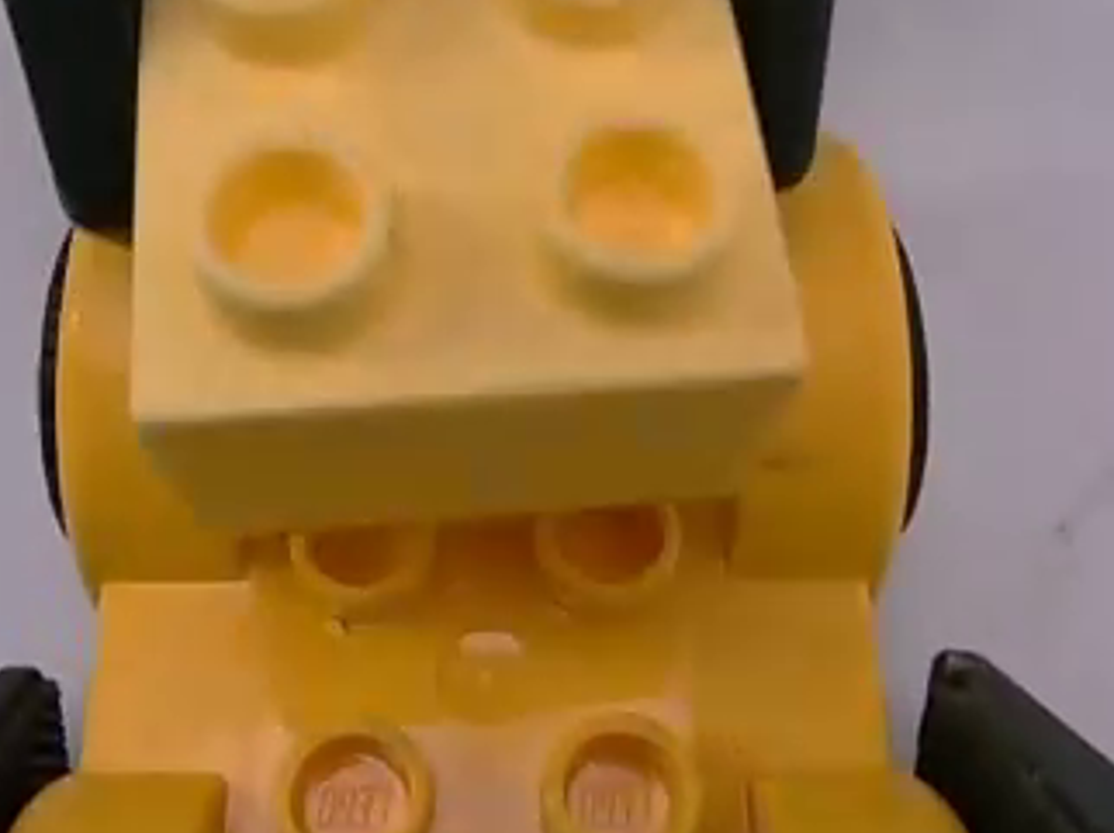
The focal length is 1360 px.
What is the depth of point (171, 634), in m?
0.087
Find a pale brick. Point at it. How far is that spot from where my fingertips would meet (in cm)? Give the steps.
Where the fingertips would meet: pixel (484, 741), depth ≈ 9.5 cm
Pale brick: pixel (465, 146), depth ≈ 7.2 cm
Forward = object depth - fingertip depth = 7.2 - 9.5 = -2.3 cm
Right of the fingertips ≈ -0.1 cm
Down from the fingertips ≈ -4.0 cm
Straight-line distance = √(forward² + right² + down²) = √((-2.3)² + (-0.1)² + (-4.0)²) = 4.6 cm
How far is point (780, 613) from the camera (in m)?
0.088
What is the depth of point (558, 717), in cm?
8.4
